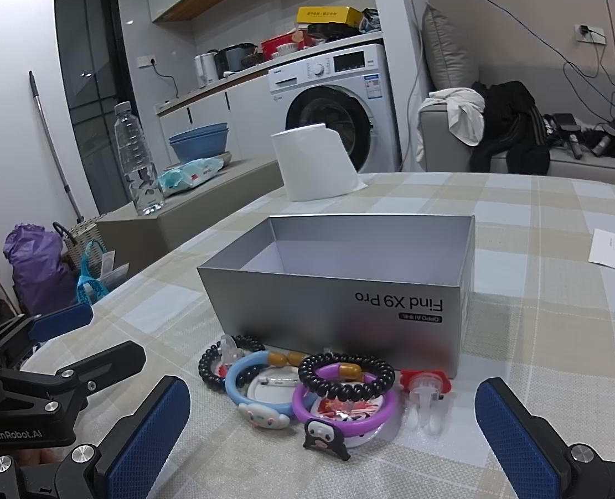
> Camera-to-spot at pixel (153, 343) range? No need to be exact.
approximately 27 cm
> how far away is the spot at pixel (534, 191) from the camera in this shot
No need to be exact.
approximately 42 cm
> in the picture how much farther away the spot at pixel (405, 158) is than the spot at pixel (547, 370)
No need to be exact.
approximately 129 cm
